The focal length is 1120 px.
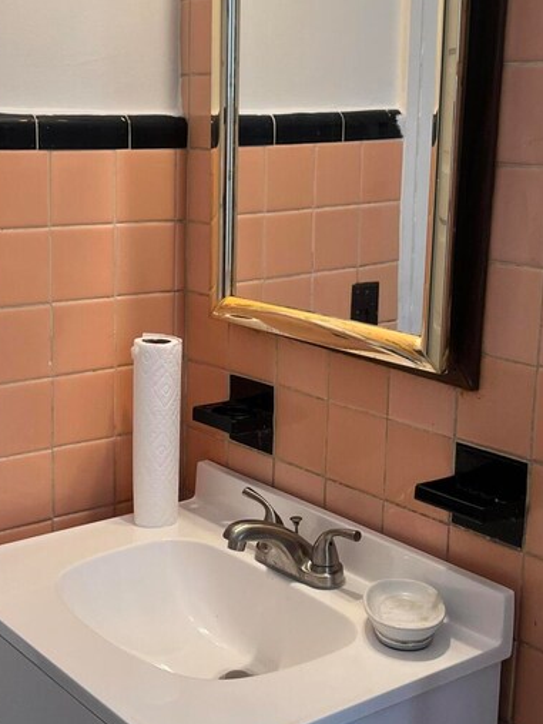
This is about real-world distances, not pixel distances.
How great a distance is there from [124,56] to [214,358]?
1.54ft

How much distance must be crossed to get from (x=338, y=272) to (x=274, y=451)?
0.31 m

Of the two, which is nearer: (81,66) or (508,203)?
(508,203)

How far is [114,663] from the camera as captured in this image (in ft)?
4.04

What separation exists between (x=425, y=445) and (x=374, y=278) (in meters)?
0.22

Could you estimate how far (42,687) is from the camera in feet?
4.15

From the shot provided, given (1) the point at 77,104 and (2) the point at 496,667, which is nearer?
(2) the point at 496,667

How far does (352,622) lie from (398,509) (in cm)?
17

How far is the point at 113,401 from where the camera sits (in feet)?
5.60

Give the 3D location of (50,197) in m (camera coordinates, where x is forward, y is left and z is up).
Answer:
(1.57, 0.31, 0.23)

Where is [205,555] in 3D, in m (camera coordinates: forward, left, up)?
(1.57, 0.09, -0.27)

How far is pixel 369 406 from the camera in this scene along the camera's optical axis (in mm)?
1455

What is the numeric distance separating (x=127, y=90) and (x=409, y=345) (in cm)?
61

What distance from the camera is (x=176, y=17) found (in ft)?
5.48

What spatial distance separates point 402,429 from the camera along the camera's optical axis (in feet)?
4.64

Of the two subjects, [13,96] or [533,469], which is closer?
[533,469]

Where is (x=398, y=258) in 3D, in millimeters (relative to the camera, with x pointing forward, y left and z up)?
(1351, -152, 124)

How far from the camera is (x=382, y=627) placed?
1271 millimetres

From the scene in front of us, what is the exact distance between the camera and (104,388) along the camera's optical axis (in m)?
1.69

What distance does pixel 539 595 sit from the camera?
1276 mm

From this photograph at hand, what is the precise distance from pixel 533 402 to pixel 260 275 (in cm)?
47
